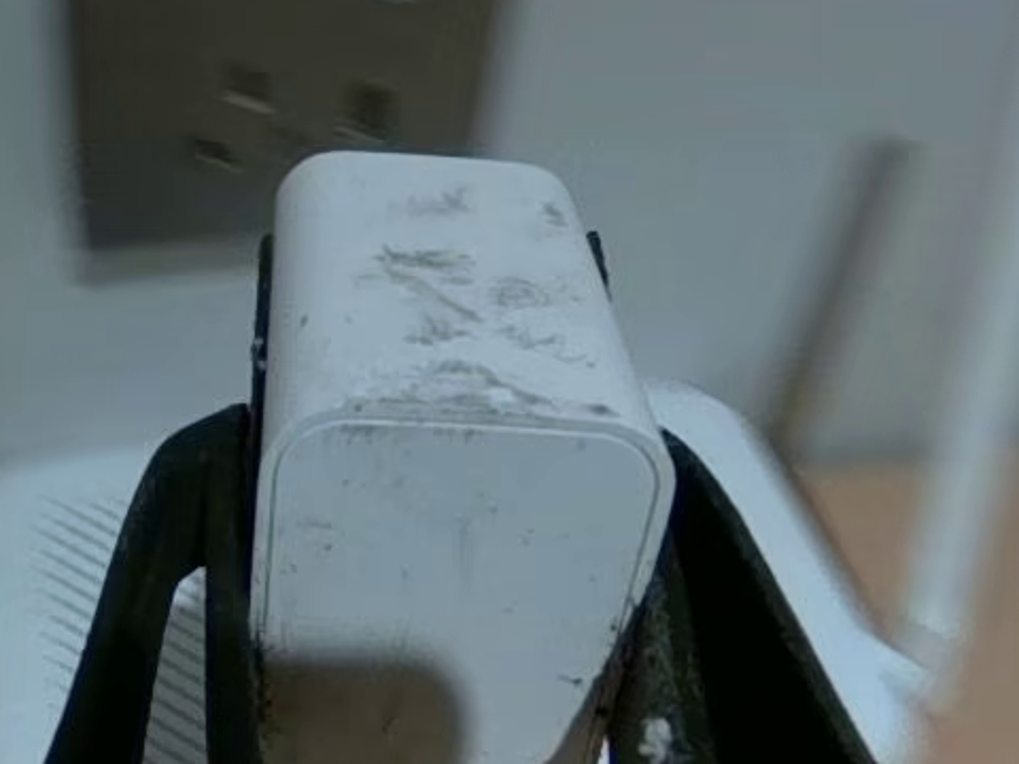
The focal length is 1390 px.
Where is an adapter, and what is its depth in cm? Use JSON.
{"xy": [446, 521], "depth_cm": 9.8}
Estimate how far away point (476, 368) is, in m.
0.098
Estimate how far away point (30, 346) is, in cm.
32.4
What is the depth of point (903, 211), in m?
0.368
